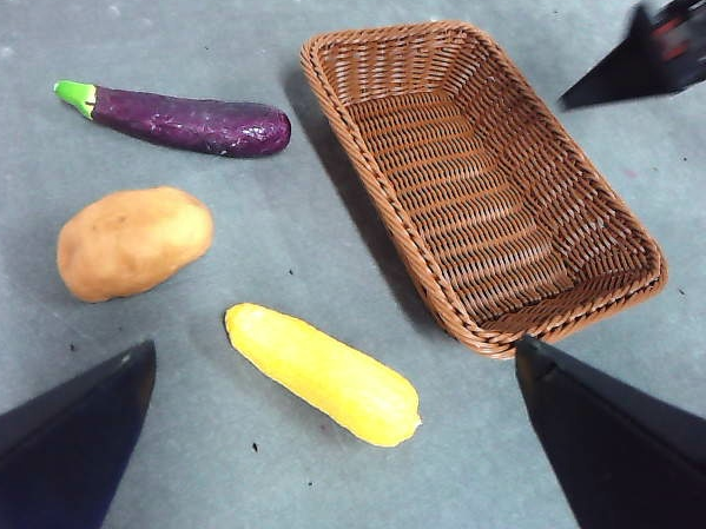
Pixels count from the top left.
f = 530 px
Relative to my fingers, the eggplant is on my left.
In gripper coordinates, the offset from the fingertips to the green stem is 19.1 cm to the left, 3.9 cm up and 29.5 cm forward.
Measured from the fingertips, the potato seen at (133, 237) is 21.9 cm away.
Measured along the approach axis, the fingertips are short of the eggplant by 29.6 cm.
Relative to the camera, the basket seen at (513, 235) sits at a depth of 44.7 cm.
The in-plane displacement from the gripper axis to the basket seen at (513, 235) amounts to 14.6 cm to the right and 7.5 cm down.
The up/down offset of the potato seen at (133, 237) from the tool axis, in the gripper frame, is 3.3 cm down.
